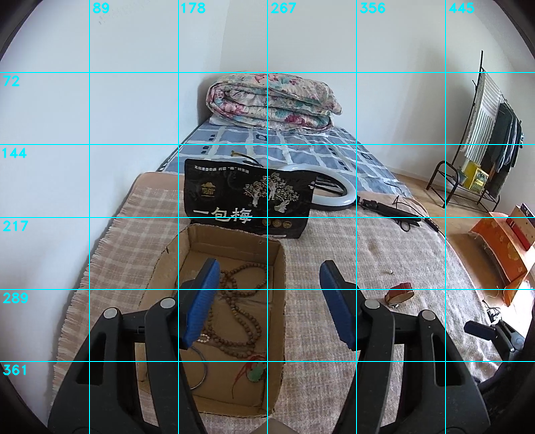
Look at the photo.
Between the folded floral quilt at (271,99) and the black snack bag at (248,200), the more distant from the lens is the folded floral quilt.
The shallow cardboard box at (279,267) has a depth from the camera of 30.4cm.
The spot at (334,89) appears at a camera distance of 134.7cm.
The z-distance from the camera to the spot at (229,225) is 39.2cm.
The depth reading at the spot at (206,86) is 101.5cm.
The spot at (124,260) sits 30.2cm from the camera.
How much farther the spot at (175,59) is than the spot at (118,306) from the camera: 30.6cm.
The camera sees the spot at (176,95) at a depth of 65.1cm.
